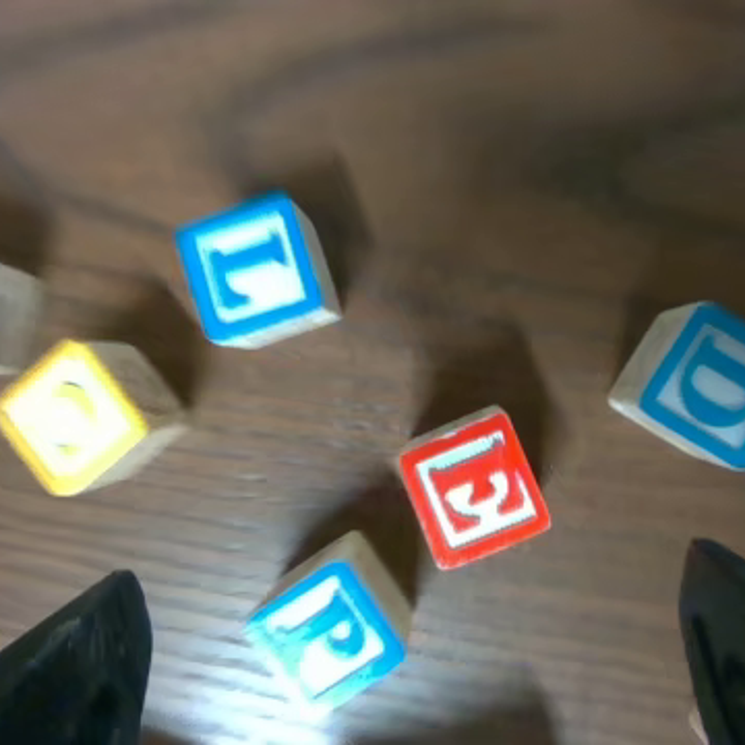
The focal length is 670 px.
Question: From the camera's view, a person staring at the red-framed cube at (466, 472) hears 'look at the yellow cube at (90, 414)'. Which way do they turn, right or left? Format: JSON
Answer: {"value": "left"}

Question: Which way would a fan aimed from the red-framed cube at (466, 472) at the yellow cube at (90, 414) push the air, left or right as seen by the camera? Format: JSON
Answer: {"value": "left"}

